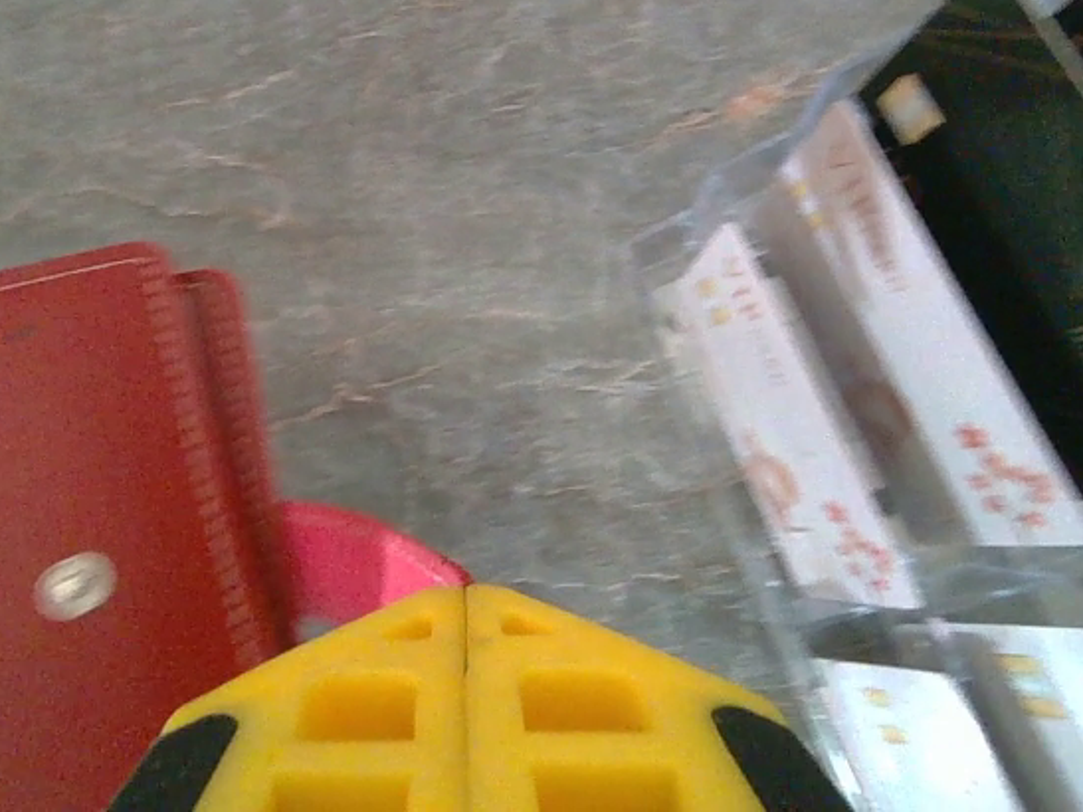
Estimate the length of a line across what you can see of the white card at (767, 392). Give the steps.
True size ≈ 8.5 cm
Edge pixels: (702, 254), (866, 603)
Apparent size = √((866 - 702)² + (603 - 254)²) = 386 px
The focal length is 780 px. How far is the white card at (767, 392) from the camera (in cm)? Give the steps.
Depth = focal length · true size / apparent size = 780 · 8.5 / 386 = 17.2 cm
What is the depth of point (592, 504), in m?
0.22
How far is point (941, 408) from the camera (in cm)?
14.4
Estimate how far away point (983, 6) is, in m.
0.12
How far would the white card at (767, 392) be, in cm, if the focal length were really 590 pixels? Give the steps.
Depth = focal length · true size / apparent size = 590 · 8.5 / 386 = 13.0 cm
